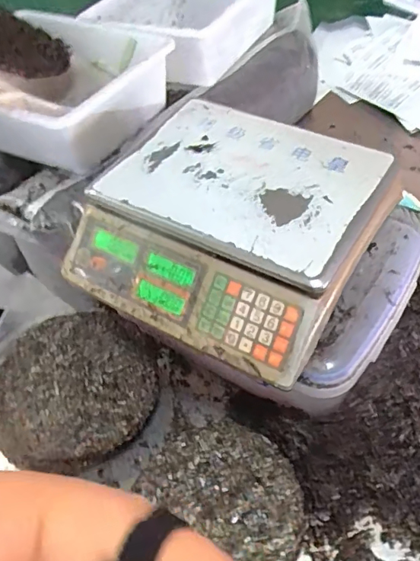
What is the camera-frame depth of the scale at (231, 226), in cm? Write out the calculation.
Opposite edges: (88, 185), (334, 307)
True size across the line of sight ~ 33.7 cm
Size in the image = sqrt((334 - 88)**2 + (307 - 185)**2) = 275 px
Focal length ~ 500 px
Depth = focal length * true size / size in the image = 500 * 33.7 / 275 = 61.3 cm
